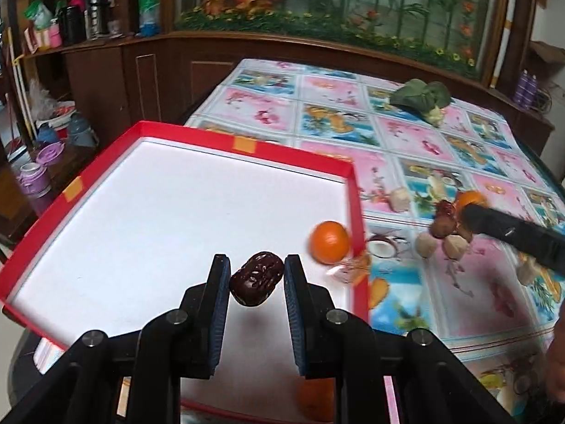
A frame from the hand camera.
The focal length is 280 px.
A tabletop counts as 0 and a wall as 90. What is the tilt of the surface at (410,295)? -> 0 degrees
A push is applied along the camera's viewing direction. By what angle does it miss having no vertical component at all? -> 44 degrees
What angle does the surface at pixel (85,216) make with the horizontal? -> 4 degrees
